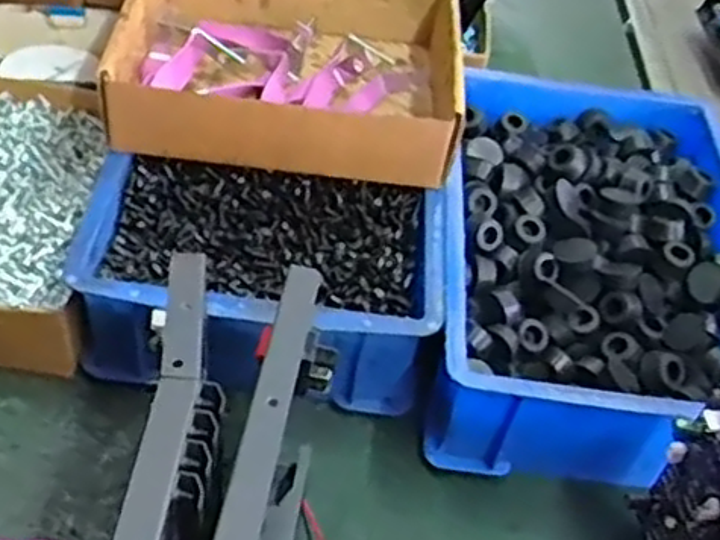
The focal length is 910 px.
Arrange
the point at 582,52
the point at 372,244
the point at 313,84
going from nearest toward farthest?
1. the point at 372,244
2. the point at 313,84
3. the point at 582,52

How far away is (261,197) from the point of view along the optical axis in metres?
0.577

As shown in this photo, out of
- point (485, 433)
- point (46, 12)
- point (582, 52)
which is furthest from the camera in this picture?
point (582, 52)

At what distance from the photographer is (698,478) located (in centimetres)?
43.6

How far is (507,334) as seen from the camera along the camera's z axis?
537mm

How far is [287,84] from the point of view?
2.062ft

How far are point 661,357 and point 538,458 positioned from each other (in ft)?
0.310

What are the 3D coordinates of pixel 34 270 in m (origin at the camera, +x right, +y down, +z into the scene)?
(-0.194, 0.000, 0.531)

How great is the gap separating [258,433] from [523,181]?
33.0 cm

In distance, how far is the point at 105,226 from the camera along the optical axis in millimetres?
515

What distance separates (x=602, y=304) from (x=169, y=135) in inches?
11.21

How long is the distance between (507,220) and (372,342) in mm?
150

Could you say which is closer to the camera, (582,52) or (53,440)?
(53,440)

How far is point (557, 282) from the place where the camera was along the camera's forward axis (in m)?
0.577

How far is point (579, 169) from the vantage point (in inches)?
23.80

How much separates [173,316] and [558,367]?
0.261 metres

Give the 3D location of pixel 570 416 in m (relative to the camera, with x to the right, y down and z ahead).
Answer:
(0.110, 0.077, 0.478)

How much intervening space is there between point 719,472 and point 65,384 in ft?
1.154

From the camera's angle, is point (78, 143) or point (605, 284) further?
point (78, 143)

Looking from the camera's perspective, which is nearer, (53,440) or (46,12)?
(53,440)

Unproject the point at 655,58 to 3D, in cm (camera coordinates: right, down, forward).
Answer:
(30.0, -21.5, 93.9)

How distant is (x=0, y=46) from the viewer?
734 millimetres

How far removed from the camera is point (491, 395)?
46.7cm
